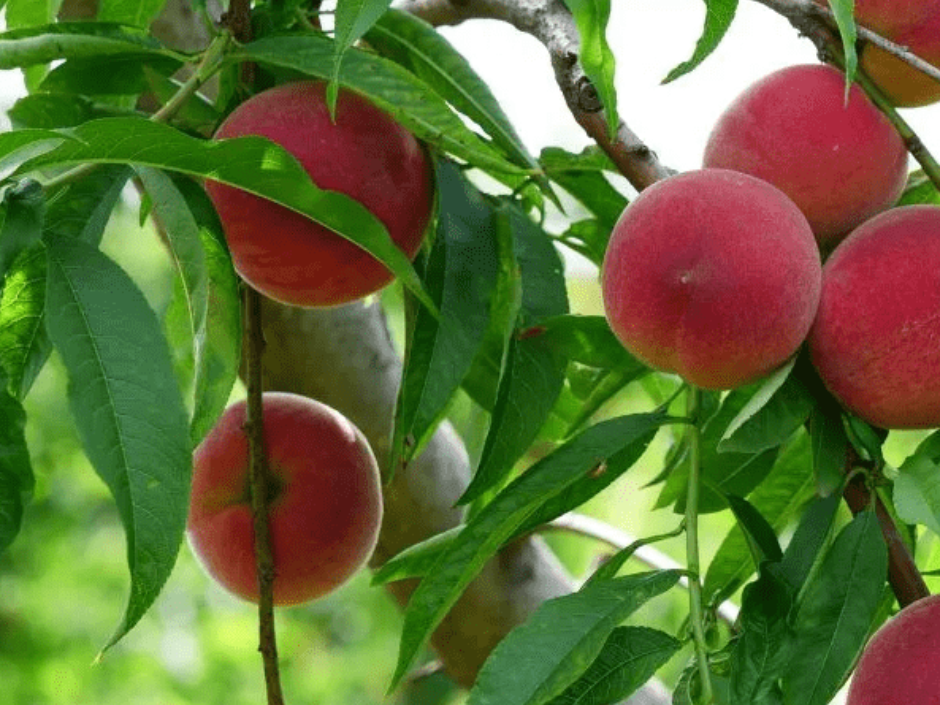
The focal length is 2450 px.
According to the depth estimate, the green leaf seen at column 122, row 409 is sixty-seven centimetres from the camera.
